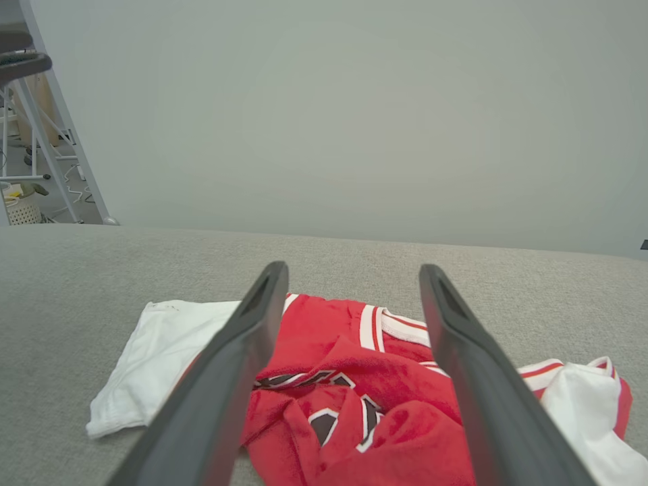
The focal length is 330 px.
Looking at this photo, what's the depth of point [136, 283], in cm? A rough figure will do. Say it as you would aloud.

Thirty-six centimetres.

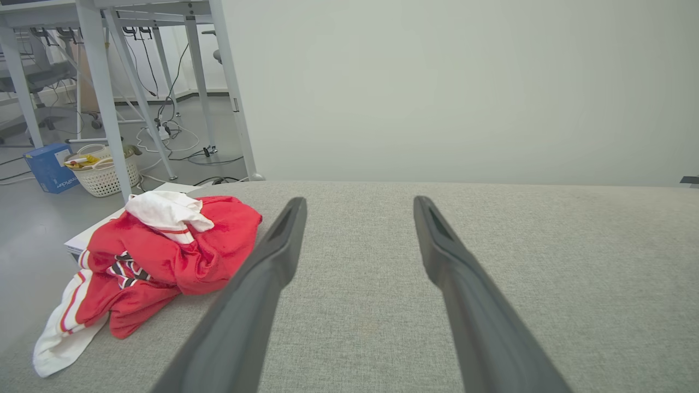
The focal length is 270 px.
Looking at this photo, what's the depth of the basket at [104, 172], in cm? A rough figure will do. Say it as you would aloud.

One hundred nine centimetres.

